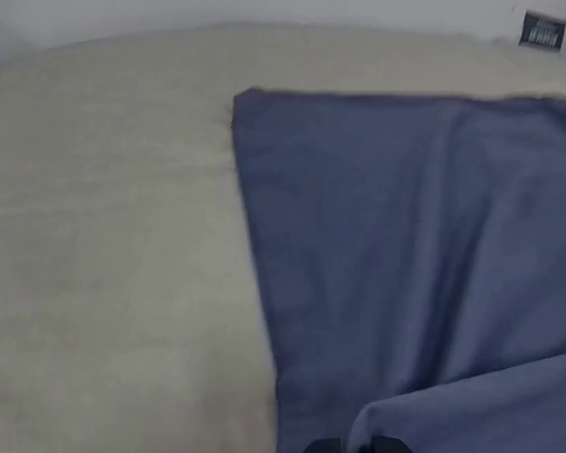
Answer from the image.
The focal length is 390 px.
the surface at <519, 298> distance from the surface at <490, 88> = 475 mm
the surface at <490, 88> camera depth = 545 mm
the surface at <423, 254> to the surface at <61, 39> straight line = 1157 mm
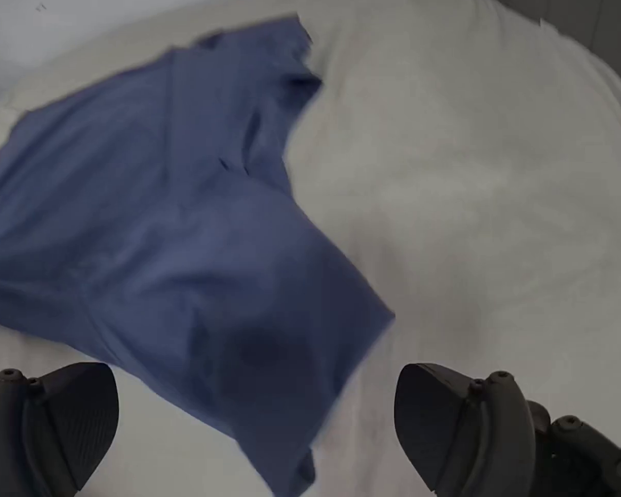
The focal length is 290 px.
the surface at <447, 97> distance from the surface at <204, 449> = 365 mm
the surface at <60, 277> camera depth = 196 mm
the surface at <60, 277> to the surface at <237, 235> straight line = 173 mm
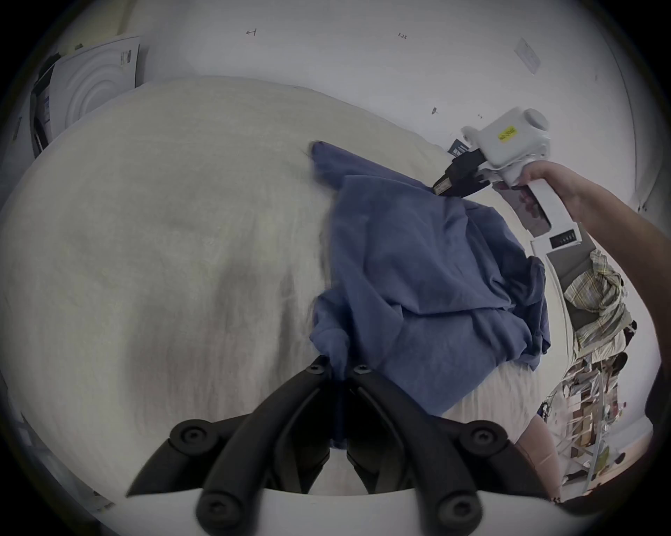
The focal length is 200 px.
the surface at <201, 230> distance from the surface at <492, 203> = 870 mm
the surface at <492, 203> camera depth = 589 mm
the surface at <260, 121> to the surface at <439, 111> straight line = 1035 mm
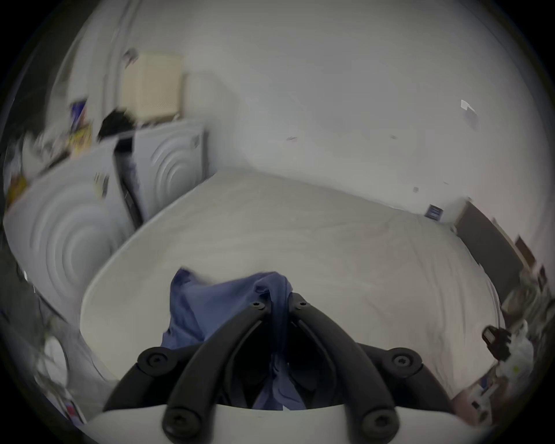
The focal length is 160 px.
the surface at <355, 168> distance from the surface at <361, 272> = 763 mm
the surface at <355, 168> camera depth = 984 mm
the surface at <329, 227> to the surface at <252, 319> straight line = 626 mm
